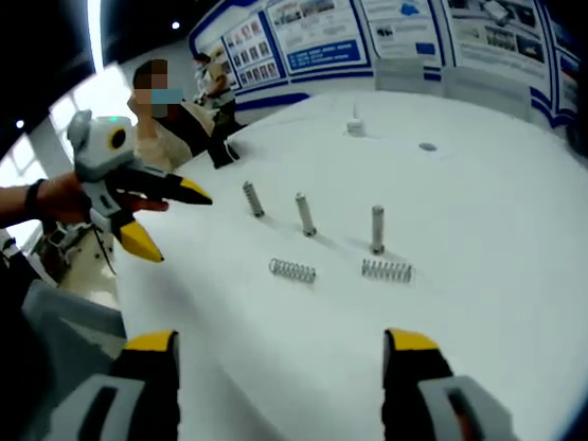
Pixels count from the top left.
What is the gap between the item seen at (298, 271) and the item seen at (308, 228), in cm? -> 4.6
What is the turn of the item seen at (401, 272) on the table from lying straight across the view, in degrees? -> 23
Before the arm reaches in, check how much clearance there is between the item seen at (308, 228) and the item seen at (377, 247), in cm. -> 7.3
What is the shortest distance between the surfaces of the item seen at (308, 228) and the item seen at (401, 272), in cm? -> 7.8
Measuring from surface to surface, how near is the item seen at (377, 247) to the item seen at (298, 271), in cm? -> 6.4
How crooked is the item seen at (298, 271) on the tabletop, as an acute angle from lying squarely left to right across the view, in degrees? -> 26
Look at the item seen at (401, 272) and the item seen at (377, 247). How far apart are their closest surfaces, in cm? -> 1.0
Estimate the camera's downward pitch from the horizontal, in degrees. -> 39
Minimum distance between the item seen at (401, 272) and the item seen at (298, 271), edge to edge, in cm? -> 4.8
